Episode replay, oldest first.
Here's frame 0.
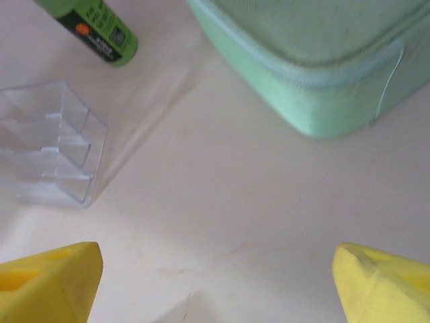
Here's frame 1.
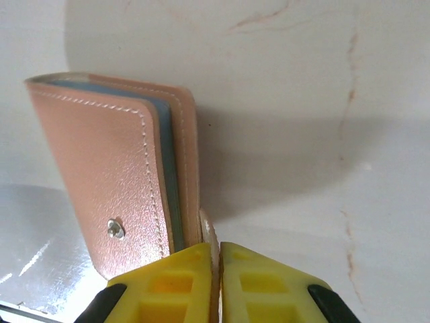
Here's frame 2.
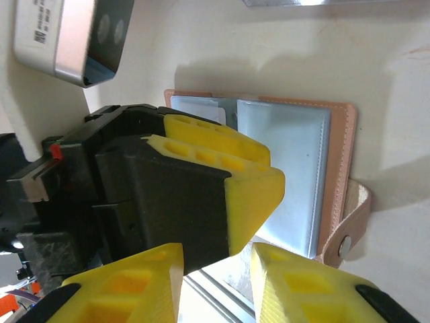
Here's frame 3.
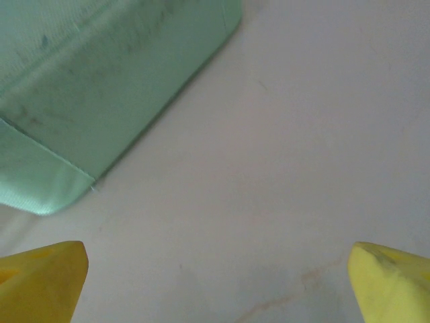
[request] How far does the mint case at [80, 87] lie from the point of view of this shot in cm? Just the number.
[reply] 14.8
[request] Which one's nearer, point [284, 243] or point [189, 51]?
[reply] point [284, 243]
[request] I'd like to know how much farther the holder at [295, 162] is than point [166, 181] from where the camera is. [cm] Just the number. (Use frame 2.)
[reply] 5.9
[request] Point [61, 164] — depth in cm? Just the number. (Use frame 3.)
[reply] 15.7
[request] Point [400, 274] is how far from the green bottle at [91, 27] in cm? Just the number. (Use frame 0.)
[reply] 31.9
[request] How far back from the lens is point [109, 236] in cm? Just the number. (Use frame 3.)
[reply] 16.3
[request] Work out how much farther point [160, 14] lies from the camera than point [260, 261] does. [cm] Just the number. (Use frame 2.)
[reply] 13.8
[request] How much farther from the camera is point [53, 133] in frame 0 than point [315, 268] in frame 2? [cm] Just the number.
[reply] 26.4
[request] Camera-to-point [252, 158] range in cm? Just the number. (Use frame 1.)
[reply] 10.7
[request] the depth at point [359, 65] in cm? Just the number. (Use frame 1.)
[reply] 8.2
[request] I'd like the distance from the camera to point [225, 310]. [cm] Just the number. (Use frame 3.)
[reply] 13.6
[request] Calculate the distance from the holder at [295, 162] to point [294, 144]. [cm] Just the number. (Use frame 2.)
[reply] 1.1
